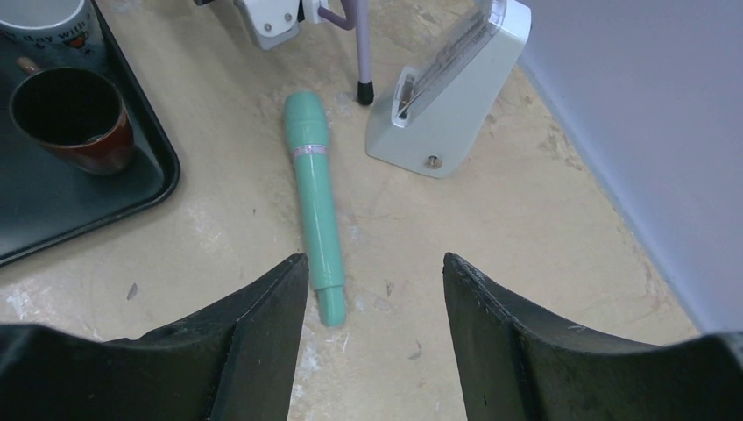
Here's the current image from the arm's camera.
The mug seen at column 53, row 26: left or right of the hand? left
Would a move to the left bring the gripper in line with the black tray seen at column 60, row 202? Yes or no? Yes.
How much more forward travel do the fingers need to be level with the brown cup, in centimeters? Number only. 18.9
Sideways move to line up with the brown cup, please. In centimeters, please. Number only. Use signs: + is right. -24.8
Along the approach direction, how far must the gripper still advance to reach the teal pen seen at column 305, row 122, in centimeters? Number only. 24.5
